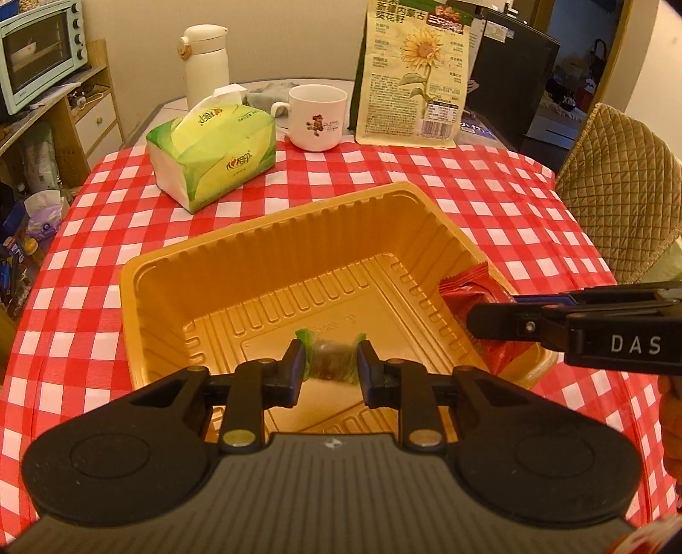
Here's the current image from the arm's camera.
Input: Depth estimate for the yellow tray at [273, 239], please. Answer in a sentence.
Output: The depth is 254 millimetres.
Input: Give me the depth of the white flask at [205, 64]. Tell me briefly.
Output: Somewhere near 346 millimetres.
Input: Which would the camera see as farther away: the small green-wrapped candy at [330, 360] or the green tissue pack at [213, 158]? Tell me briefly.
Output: The green tissue pack.
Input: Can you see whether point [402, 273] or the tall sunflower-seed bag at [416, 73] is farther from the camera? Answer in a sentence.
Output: I think the tall sunflower-seed bag at [416, 73].
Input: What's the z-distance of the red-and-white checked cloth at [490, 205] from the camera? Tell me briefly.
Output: Roughly 415 millimetres.
